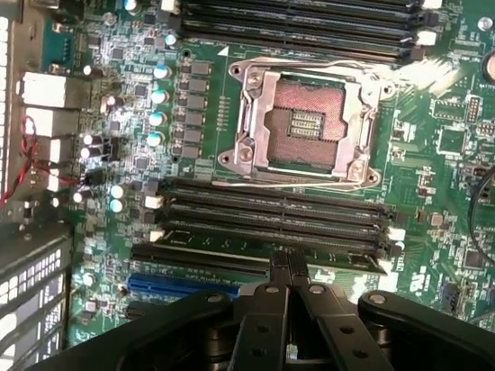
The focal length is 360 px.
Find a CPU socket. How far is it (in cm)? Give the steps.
Pixel: (307, 119)
Edges: (302, 185), (311, 63)
Span in pixels = √((311 − 302)² + (185 − 63)²) = 122 px
Physical span ≈ 7.5 cm
Distance from the camera = focal length × physical span ÷ span in pixels = 360 × 7.5 ÷ 122 = 22.1 cm
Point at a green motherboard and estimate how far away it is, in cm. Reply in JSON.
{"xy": [448, 119], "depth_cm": 21.8}
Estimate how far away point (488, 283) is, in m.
0.230
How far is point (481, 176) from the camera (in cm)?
22.0
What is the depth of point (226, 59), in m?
0.219
